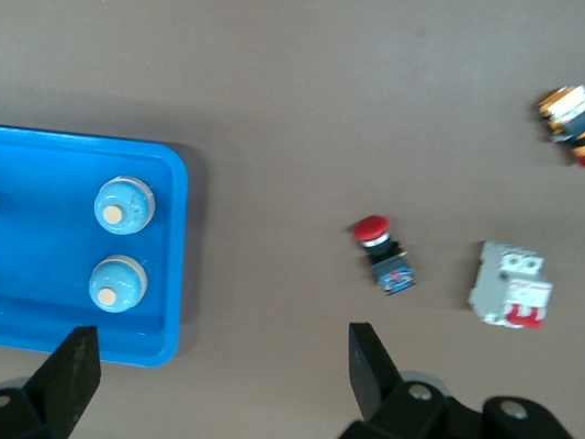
Could you work out how far sideways the hand has to go to line up with the white circuit breaker? right: 10.2 inches
What's the camera's distance to the white circuit breaker? 15.7 inches
How much farther forward along the tool axis is the bells than the fingertips? 11.6 inches
How far is the bells laterally from where the fingertips are? left: 5.2 inches
